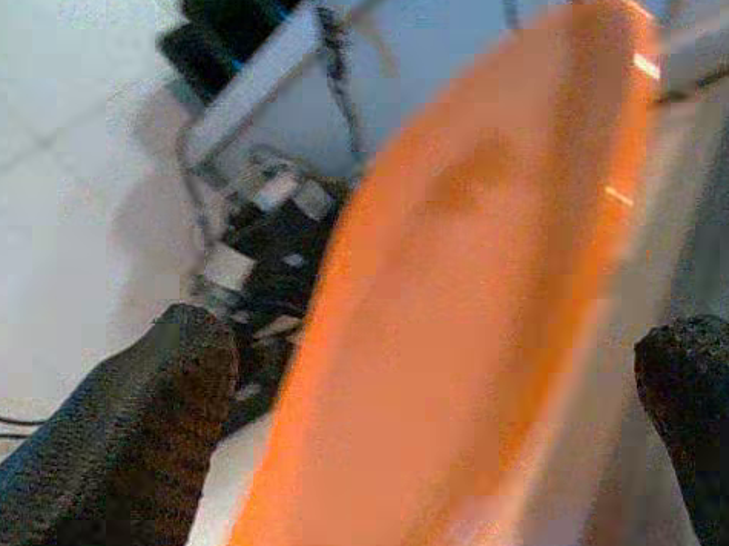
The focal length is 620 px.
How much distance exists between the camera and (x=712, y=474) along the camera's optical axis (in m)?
0.077

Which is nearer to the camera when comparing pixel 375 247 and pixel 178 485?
pixel 178 485

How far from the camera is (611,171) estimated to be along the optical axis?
0.346 feet

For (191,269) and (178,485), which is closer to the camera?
(178,485)

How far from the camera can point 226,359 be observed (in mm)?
95

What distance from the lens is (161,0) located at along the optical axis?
3.058ft

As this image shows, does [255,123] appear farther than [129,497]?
Yes

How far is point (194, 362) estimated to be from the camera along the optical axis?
0.275ft

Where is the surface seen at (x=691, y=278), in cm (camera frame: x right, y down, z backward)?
(16.0, 0.3, -29.0)

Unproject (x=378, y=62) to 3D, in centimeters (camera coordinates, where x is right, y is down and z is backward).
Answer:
(1.4, -20.2, -59.4)

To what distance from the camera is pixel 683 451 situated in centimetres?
8.4

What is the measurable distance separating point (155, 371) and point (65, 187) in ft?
2.602

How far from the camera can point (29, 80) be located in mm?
795

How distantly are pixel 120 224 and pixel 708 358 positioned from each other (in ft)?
2.676

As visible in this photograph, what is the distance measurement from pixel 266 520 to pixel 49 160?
0.666 metres

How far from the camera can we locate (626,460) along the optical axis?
0.229 m

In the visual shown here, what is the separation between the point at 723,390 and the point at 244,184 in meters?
0.767

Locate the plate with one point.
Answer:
[479,282]
